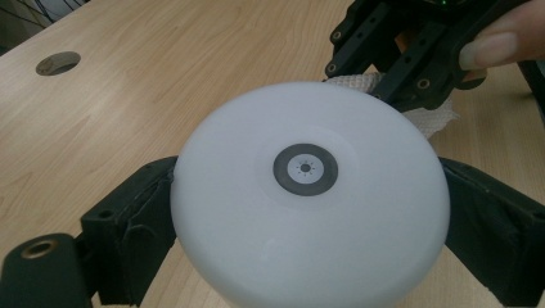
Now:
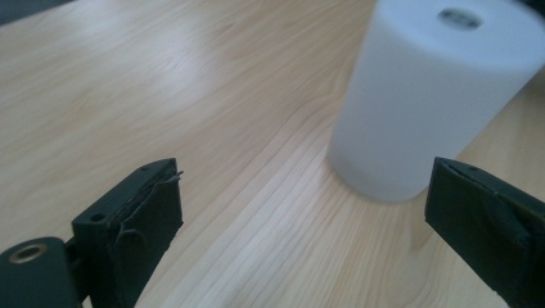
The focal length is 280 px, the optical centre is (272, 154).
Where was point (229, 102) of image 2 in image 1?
hidden
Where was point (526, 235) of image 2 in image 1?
on the gripper
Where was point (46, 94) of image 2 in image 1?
out of view
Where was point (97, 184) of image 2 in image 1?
out of view
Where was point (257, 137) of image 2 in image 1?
hidden
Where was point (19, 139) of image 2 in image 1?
out of view
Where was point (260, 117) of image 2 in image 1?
hidden
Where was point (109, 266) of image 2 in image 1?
on the gripper
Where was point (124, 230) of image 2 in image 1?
on the gripper
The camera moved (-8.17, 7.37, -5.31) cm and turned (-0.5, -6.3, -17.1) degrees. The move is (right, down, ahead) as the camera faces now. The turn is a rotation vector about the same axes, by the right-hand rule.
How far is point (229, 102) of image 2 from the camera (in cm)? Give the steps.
Same point in image 1: hidden, so can't triangulate
Depth ≈ 26.3 cm
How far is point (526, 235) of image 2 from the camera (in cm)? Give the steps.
Same point in image 1: it moves with the camera, so can't triangulate
Depth ≈ 6.1 cm
